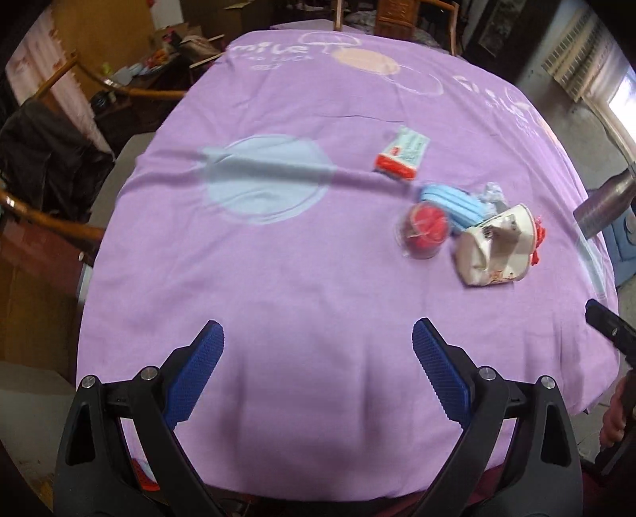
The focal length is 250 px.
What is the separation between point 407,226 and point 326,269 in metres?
0.087

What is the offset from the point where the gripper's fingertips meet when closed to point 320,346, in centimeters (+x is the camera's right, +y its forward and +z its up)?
(0.2, 6.3, -4.1)

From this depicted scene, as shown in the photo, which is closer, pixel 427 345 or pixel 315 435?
pixel 427 345

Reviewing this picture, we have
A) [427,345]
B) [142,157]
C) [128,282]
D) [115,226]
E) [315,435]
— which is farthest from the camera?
[142,157]

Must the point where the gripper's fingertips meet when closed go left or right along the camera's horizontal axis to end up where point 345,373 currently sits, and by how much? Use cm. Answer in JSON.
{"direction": "right", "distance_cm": 2.3}

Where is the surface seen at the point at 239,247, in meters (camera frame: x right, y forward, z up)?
(-0.075, 0.224, 0.008)

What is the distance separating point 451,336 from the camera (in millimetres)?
199

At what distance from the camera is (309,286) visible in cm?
21.4

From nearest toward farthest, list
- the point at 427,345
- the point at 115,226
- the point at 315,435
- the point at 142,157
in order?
the point at 427,345, the point at 315,435, the point at 115,226, the point at 142,157

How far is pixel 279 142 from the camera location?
0.281 metres

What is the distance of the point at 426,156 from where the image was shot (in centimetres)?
28.6

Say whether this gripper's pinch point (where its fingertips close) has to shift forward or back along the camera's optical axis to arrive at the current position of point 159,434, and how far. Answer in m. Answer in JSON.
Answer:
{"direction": "back", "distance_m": 0.090}

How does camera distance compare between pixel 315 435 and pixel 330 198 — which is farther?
pixel 330 198

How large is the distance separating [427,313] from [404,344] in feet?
0.122

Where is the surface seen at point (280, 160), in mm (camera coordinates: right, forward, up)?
(-41, 254, 105)

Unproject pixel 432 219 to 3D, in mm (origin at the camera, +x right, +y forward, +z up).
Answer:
(108, 210, 34)

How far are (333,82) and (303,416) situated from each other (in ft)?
1.551

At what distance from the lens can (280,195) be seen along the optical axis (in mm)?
248

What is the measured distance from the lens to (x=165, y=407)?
5.5 cm

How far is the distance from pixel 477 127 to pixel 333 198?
340 mm

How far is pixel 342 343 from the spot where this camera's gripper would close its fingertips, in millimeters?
79

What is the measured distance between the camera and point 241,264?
21.8 cm

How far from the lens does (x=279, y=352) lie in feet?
0.626

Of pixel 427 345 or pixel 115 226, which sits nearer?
pixel 427 345

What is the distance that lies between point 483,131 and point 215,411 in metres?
0.557

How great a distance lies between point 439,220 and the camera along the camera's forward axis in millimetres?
210

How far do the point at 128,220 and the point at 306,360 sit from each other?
0.833 feet
